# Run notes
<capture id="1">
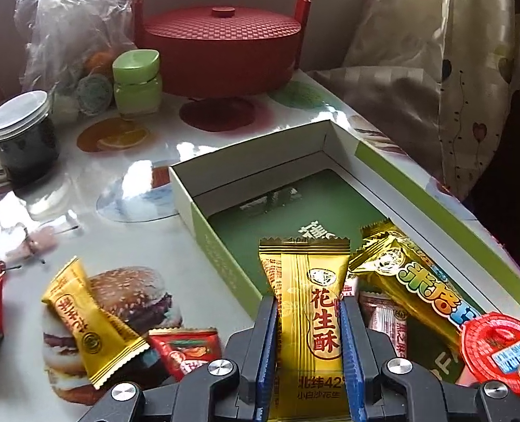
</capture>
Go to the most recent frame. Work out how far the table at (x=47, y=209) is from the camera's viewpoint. Roughly 22 centimeters
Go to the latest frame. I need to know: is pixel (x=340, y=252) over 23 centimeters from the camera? No
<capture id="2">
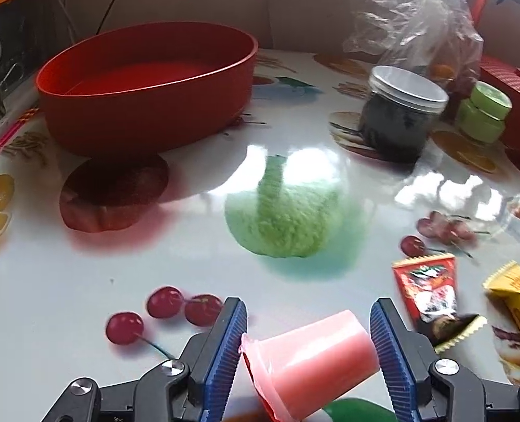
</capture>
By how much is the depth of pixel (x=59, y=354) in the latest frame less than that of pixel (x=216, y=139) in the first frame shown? 17 centimeters
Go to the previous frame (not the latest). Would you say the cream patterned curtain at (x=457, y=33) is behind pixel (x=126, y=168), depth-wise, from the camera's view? Yes
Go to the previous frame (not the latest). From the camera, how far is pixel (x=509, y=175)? Roughly 65 centimeters
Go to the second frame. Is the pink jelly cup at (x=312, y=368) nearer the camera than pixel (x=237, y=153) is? Yes
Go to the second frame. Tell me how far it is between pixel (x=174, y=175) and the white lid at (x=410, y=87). Roughly 20 centimeters
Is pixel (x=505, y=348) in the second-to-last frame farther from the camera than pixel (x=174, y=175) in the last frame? No
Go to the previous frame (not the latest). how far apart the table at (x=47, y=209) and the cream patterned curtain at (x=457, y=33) Roughly 65 centimeters
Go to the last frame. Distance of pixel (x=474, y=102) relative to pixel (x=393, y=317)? Roughly 30 centimeters
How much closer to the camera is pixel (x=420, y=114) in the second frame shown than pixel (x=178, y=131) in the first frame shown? 7 centimeters
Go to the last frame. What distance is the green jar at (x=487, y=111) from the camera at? Roughly 27 centimeters
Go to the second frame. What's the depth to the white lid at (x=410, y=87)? Roughly 23 centimeters
